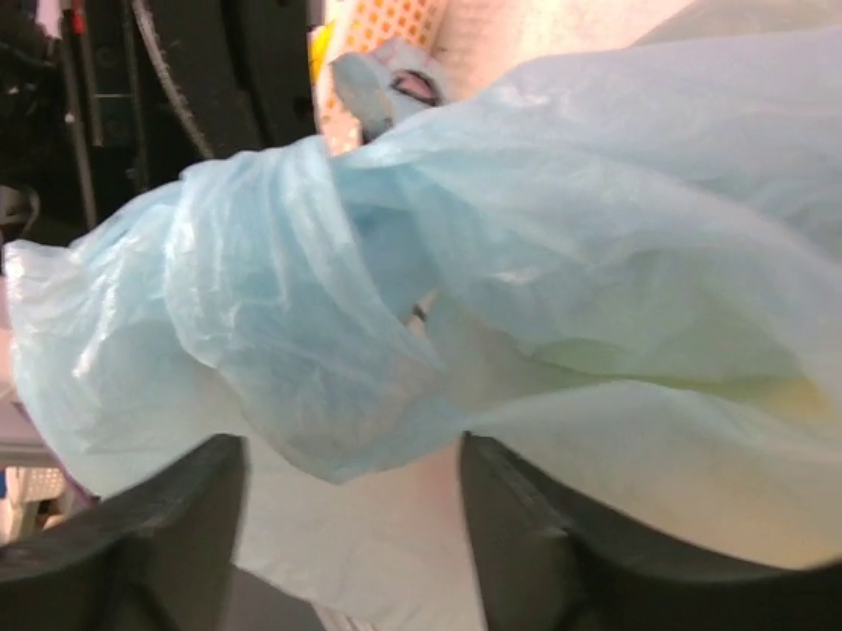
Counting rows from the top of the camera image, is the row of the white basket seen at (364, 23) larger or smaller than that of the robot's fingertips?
The row number is smaller for the white basket seen at (364, 23).
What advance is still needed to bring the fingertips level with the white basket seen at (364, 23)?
About 34.2 centimeters along the axis.
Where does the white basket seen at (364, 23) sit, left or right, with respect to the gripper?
I'd say right.
